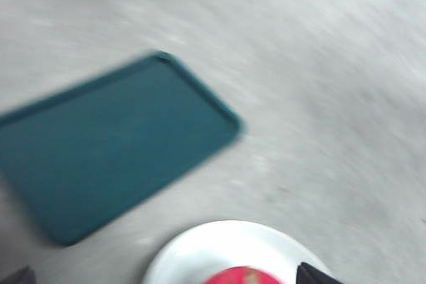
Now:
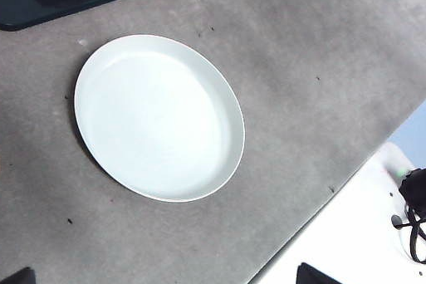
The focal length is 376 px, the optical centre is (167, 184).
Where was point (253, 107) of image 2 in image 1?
[355, 279]
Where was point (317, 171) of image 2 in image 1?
out of view
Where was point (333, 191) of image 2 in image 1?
out of view
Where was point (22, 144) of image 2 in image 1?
out of view
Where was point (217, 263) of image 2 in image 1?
out of view
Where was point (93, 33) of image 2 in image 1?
[155, 228]
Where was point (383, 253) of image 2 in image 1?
out of view
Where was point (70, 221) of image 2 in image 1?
out of view
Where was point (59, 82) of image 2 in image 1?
out of view
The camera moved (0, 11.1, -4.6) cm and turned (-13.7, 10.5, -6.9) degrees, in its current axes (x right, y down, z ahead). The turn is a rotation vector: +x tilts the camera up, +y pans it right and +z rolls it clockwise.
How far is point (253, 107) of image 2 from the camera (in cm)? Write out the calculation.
Same point in image 1: (355, 279)
Lens distortion: small
Corrected for the turn = (355, 279) rotated by (13.7, -10.5, 6.9) degrees = (264, 200)
Shift in y = 200 - 107 = 93 px
Pixels from centre = 200 - 184 = 16 px
Depth = (focal length * move down - pixels from centre * move ahead) / shift = (376 * 11.1 - 16 * (-4.6)) / 93 = (4173.6 - (-73.6)) / 93 = 4247.2 / 93 = 45.7 cm
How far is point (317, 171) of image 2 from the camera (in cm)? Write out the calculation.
Same point in image 1: out of view, so can't triangulate
Depth: about 47.1 cm
